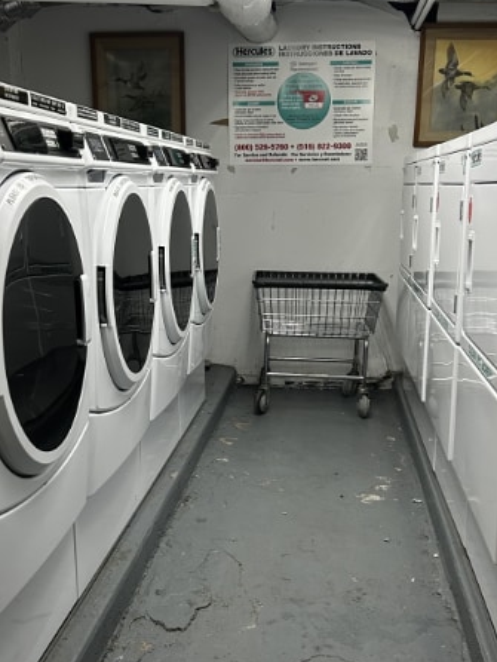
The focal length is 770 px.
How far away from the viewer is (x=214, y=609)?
2481mm

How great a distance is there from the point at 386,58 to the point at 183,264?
227 cm

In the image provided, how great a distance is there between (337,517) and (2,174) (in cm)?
213

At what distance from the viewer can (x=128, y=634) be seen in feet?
7.63

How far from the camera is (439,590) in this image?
2.62 m

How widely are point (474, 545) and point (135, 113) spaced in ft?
12.1

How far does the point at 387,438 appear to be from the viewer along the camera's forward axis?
424cm

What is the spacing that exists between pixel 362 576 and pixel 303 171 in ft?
10.1

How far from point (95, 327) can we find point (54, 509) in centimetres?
59

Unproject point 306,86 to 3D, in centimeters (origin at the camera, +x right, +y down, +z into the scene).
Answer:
(36, -154, 506)

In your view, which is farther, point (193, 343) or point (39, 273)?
point (193, 343)

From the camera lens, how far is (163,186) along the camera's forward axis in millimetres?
3160

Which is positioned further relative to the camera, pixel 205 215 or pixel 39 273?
pixel 205 215

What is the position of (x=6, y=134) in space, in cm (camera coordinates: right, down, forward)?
(-50, -41, 164)

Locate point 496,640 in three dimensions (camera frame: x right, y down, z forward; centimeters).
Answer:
(68, 86, 209)

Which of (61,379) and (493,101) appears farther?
(493,101)

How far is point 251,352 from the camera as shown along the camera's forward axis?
211 inches

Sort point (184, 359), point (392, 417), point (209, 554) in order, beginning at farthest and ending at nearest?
point (392, 417) → point (184, 359) → point (209, 554)

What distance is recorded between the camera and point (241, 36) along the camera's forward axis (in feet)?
16.6

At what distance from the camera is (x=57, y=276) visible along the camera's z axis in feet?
6.28

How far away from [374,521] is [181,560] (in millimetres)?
859

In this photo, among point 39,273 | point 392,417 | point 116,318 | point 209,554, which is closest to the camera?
point 39,273

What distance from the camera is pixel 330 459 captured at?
390cm
